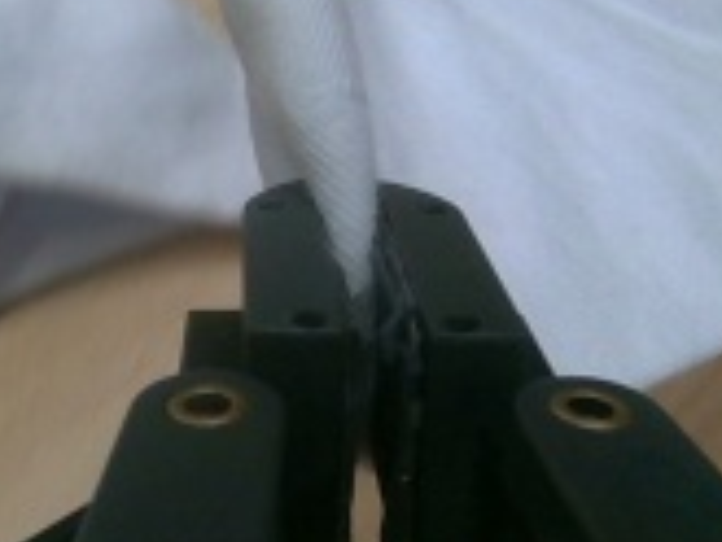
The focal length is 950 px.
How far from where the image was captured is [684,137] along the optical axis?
163 mm

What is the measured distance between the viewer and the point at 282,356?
3.25 inches

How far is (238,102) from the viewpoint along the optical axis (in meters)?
0.201

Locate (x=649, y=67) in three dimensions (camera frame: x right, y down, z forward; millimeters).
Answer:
(50, -36, 172)

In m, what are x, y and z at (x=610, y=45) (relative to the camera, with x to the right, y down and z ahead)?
(0.044, -0.040, 0.174)

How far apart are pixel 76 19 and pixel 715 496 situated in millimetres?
163

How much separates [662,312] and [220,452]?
8.7 cm

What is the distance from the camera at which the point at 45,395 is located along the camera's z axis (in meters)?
0.171

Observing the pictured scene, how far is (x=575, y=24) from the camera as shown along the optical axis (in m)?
0.176

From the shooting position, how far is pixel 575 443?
2.81 inches

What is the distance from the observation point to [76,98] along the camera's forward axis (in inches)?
7.19

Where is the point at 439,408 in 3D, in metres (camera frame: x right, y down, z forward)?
(0.007, 0.012, 0.083)

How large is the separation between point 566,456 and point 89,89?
0.473 ft

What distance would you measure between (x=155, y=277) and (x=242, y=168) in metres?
0.029

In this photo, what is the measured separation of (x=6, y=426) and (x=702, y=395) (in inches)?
5.13

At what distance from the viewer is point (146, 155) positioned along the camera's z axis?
18.7 cm

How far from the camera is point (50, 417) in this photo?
169 millimetres
